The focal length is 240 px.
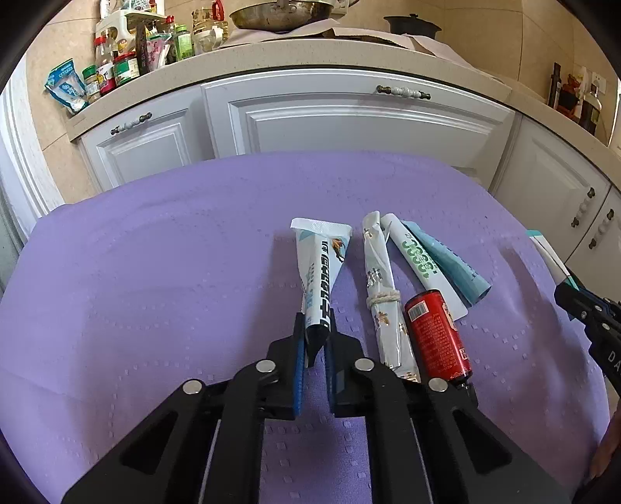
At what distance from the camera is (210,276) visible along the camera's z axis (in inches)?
6.15

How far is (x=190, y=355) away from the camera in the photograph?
0.12 meters

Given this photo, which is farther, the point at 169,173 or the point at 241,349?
the point at 169,173

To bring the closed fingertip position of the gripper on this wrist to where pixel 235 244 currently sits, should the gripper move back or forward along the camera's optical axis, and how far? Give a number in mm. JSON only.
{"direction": "forward", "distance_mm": 46}

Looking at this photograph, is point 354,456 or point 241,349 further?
point 241,349

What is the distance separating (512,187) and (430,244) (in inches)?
25.99

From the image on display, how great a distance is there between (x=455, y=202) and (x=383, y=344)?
182 millimetres

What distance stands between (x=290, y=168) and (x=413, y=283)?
0.596 feet

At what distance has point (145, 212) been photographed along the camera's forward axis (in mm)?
213

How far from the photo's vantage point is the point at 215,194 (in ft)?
0.74

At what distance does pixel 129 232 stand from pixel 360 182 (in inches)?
9.81

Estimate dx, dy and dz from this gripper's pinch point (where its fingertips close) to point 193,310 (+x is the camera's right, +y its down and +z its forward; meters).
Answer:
(-0.078, -0.003, 0.007)

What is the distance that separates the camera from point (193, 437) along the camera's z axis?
0.153 feet

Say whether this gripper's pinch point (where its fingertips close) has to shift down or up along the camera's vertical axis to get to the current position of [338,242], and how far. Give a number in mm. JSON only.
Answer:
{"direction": "up", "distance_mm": 47}

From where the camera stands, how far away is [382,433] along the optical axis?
0.155 ft

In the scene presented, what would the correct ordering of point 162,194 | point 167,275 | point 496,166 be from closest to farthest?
point 167,275 < point 162,194 < point 496,166

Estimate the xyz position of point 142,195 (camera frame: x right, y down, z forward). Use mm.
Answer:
(-216, -83, 235)

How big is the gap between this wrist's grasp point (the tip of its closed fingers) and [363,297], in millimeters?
35

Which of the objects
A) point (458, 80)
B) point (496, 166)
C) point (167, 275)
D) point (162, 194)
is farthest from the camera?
point (496, 166)

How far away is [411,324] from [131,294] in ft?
0.64

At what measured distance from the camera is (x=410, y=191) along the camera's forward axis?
0.22 metres

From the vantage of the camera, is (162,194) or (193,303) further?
(162,194)

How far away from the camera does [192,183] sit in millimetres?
242

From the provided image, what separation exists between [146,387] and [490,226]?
1.013ft

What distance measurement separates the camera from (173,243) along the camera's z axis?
180 millimetres

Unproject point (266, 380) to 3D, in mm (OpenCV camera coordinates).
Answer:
(-16, 40, 71)

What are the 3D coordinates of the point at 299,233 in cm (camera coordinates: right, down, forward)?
(-1.0, -1.8, 15.8)
